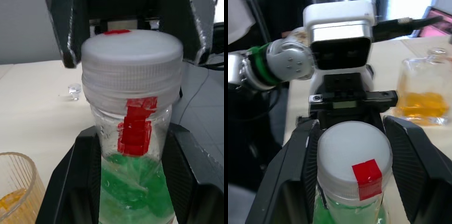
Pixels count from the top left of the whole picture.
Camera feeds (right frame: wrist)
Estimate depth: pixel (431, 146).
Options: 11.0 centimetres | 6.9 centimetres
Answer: 6.9 centimetres
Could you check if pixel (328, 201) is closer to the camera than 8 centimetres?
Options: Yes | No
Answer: No
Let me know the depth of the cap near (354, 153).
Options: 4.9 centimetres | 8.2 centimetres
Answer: 8.2 centimetres
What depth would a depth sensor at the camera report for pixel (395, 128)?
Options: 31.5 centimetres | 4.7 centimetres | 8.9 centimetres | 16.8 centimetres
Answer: 8.9 centimetres
